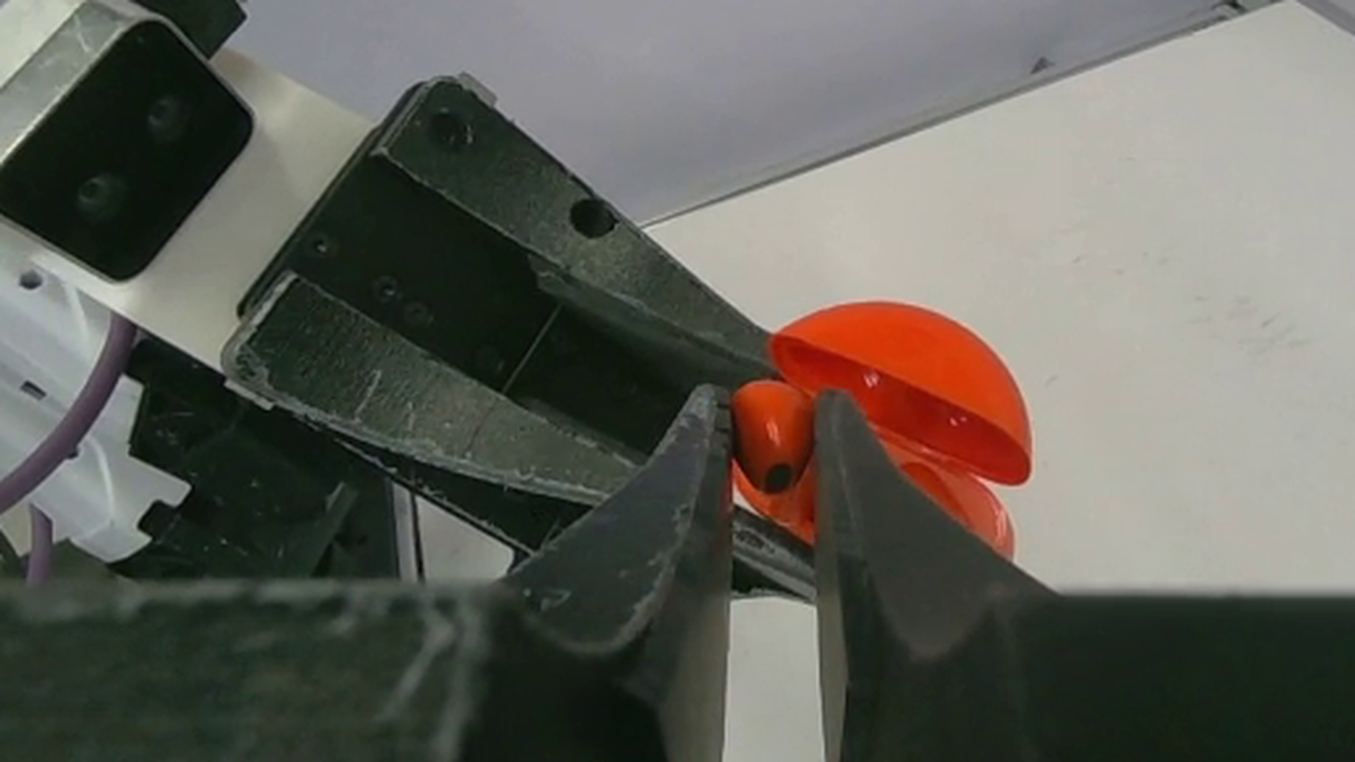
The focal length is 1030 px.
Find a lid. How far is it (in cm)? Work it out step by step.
Position in the image: (925, 377)
Edges: (803, 319), (1031, 433)
Apparent span = √((1031 − 803)² + (433 − 319)²) = 255 px
Physical span ≈ 4.0 cm
Distance = focal length × physical span ÷ apparent span = 1030 × 4.0 ÷ 255 = 16.2 cm
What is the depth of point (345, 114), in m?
0.215
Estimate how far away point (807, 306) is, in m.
0.629
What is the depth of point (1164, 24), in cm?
84.3
